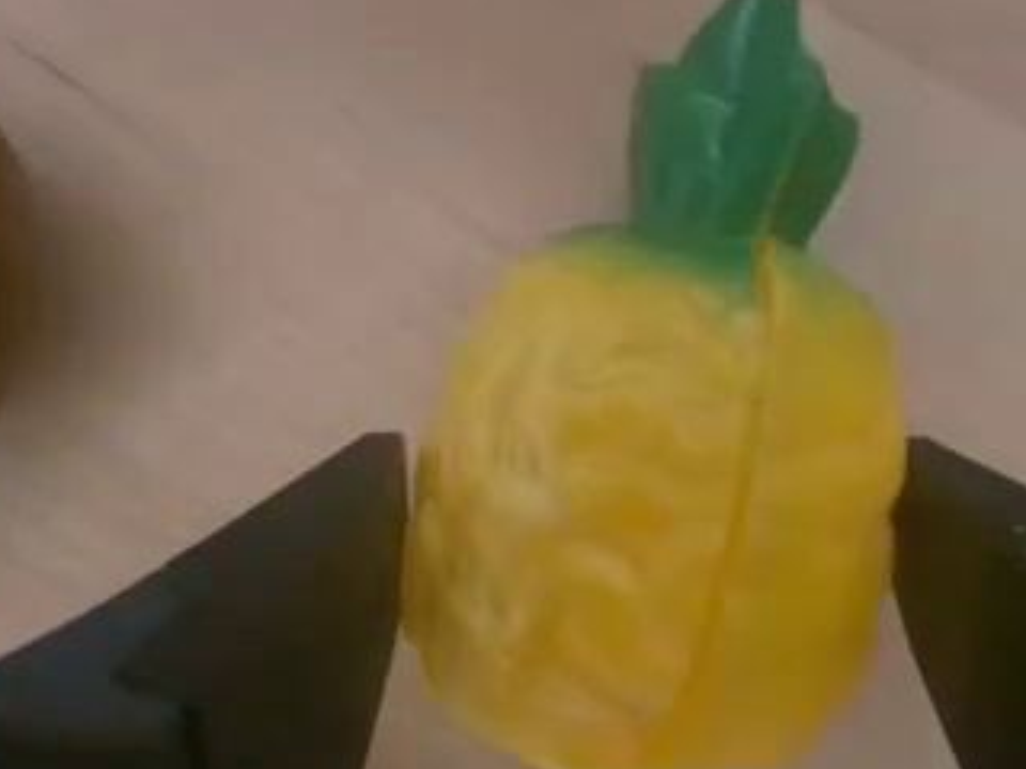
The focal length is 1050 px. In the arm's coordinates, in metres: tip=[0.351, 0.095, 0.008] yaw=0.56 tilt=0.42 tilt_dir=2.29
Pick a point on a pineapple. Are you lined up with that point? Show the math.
Pineapple: at (652, 533)
Where the gripper would land: (669, 475)
Offset right in the picture ≈ -0.001 m
Offset up in the picture ≈ -0.004 m
Picture right, in the arm's axes = (cos(yaw), sin(yaw)) = (cos(0.56), sin(0.56)) = (0.847, 0.531)
Picture up, in the arm's axes = (-sin(yaw), cos(yaw)) = (-0.531, 0.847)
Move = offset right · picture right + offset up · picture up = -0.001 · (0.847, 0.531) + (-0.004) · (-0.531, 0.847) = (0.001, -0.004) m
New position = tip + move = (0.351, 0.095) + (0.001, -0.004) = (0.352, 0.091) m
Length of the move = √(0.001² + (-0.004)²) = 0.004 m
Lined up (within 0.02 m)? 0.004 < 0.02, so yes
